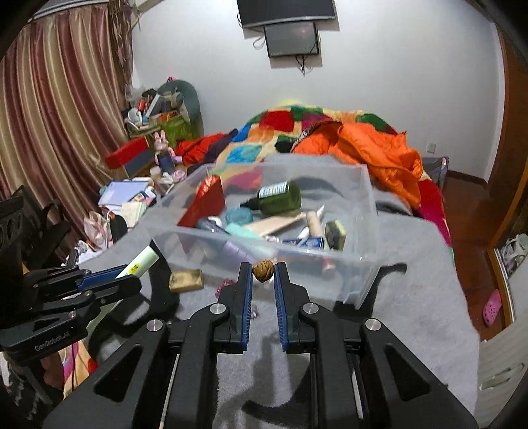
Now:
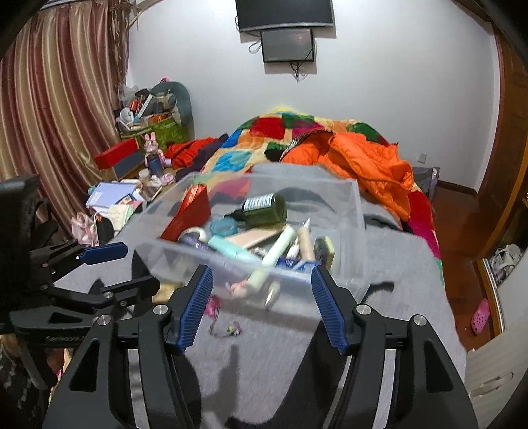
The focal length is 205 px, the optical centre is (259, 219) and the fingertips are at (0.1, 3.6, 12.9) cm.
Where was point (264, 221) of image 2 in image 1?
[279, 209]
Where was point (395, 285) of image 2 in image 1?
[408, 267]
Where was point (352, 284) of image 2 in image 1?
[365, 265]
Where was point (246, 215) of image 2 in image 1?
[261, 203]
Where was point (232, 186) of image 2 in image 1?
[245, 177]
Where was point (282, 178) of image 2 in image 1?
[294, 168]
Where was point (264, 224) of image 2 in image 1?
[279, 212]
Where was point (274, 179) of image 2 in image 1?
[287, 168]
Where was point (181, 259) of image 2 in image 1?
[197, 247]
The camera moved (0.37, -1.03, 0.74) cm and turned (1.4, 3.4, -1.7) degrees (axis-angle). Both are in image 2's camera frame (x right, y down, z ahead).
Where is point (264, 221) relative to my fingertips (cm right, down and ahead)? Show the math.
Match in image 1: (279, 209)
Lens distortion: small
Corrected for the turn = (279, 209) rotated by (-1.4, -3.4, 1.7) degrees = (267, 214)
Parallax in y = 214 - 221 = -7 px, too small to triangulate
Depth: about 27.5 cm
Right of the camera = (x - centre x) * depth / focal length = (264 - 259) * 27.5 / 205 = 0.7 cm
Down from the camera = (y - centre y) * depth / focal length = (221 - 219) * 27.5 / 205 = 0.3 cm
From the fingertips = (right, down, depth) - fingertips = (0.7, 0.3, 27.5) - (0.1, 3.6, 12.9) = (0.6, -3.3, 14.6) cm
Is that point where the fingertips would close? no
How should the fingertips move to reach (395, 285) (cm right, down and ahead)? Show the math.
Match in image 1: (408, 267)
Lens distortion: too large to triangulate
Depth: about 18.4 cm
Right of the camera: about 15.4 cm
Down from the camera: about 7.5 cm
From the fingertips = (right, down, depth) - fingertips = (15.4, 7.5, 18.4) - (0.1, 3.6, 12.9) = (15.3, 3.9, 5.5) cm
Is that point where the fingertips would close? no
